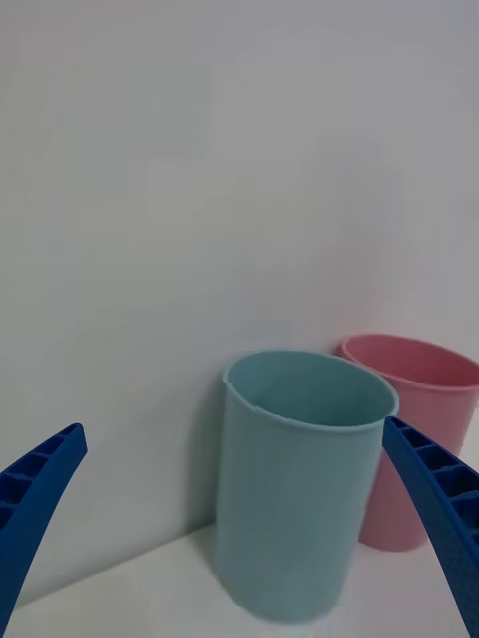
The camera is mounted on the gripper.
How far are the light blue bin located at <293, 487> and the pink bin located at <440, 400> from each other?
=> approx. 18.7 centimetres
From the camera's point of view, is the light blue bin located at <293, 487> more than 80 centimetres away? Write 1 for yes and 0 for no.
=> 0
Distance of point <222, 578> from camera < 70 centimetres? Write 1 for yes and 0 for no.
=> 1
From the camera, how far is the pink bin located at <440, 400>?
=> approx. 40.1 centimetres
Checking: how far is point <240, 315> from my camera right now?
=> approx. 42.2 centimetres
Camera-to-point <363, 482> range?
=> approx. 34.7 centimetres
